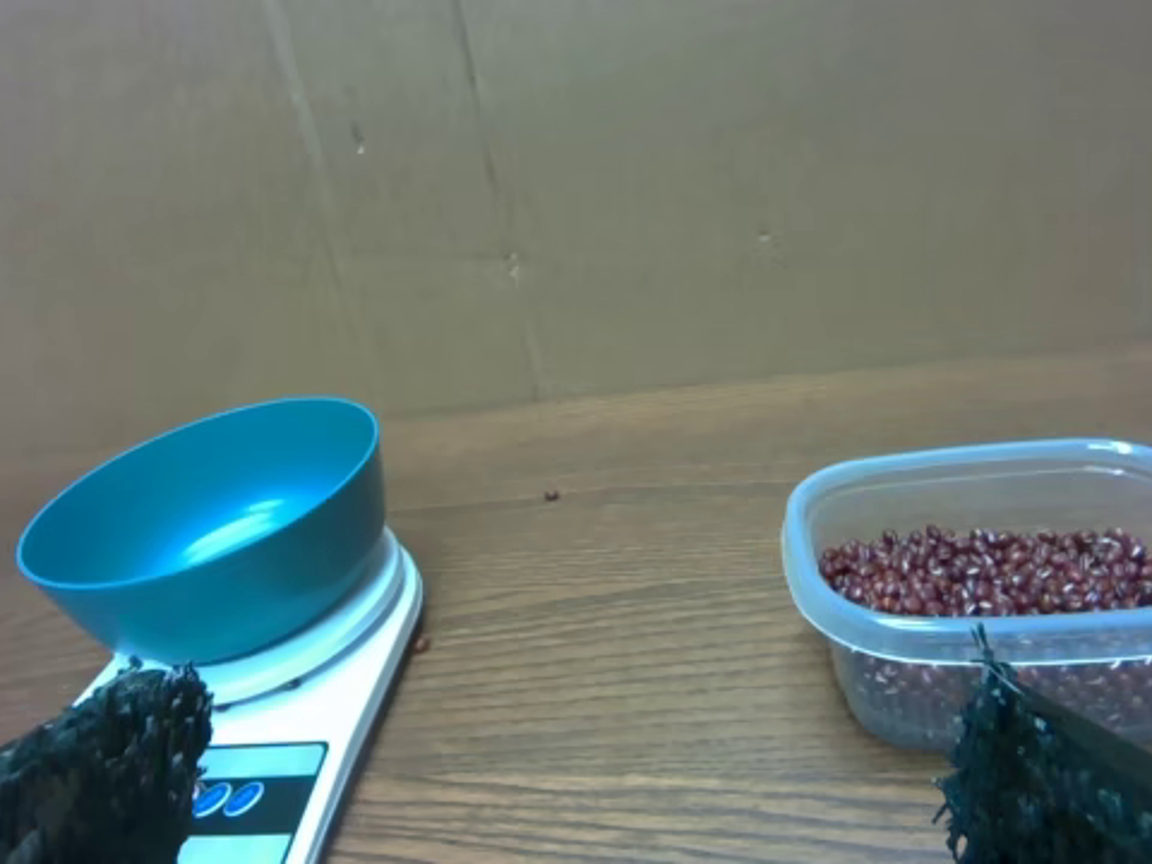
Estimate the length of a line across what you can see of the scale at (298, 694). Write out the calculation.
Actual span ≈ 7.8 cm
Edge pixels: (209, 665), (371, 732)
Span in the image = √((371 − 209)² + (732 − 665)²) = 175 px
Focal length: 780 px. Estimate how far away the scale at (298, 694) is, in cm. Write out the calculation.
Depth = focal length × actual span / span in the image = 780 × 7.8 / 175 = 34.8 cm
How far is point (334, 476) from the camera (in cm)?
44.1
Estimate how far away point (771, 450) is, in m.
0.512
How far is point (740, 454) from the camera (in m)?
0.513
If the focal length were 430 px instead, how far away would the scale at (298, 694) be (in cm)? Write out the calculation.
Depth = focal length × actual span / span in the image = 430 × 7.8 / 175 = 19.2 cm
